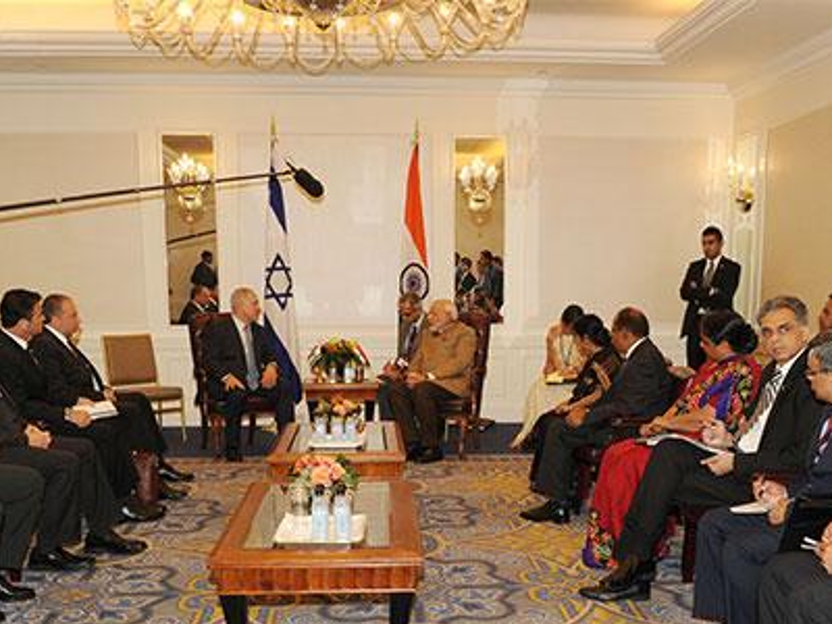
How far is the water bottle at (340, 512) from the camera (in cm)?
335.7
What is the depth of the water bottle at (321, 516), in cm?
343.6
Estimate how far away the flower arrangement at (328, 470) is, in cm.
349.8
